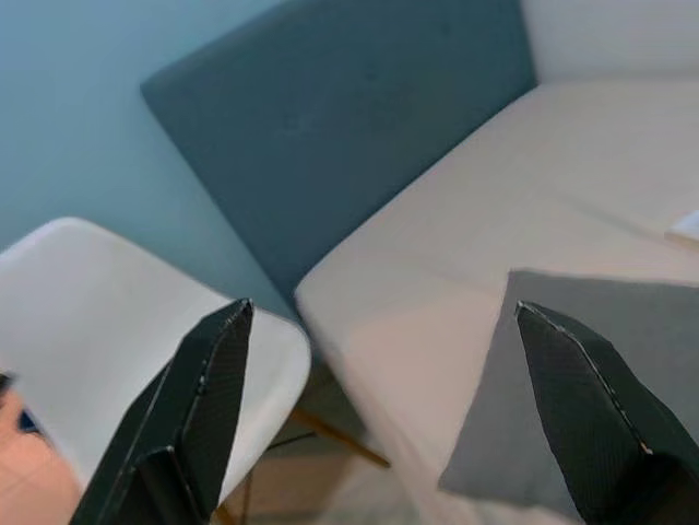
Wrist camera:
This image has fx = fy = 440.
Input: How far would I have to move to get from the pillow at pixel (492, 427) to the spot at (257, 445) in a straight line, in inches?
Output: 15.2 in
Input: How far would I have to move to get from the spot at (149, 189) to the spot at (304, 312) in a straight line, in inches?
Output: 15.6 in
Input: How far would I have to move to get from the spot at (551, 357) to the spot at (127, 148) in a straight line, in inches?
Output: 36.4 in
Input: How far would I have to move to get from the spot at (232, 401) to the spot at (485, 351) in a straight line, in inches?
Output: 21.6 in
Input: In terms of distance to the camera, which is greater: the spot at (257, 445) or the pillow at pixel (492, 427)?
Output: the spot at (257, 445)
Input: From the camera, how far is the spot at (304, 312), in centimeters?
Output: 89.8 cm
